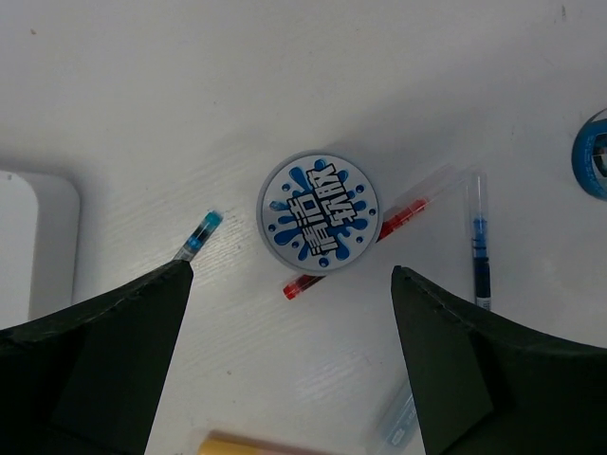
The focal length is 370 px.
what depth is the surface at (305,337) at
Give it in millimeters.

About 264 mm

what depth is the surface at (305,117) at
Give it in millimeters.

About 249 mm

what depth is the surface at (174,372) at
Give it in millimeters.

About 269 mm

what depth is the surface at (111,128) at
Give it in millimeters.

About 253 mm

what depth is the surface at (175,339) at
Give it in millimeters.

About 139 mm

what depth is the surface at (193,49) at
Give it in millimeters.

About 246 mm

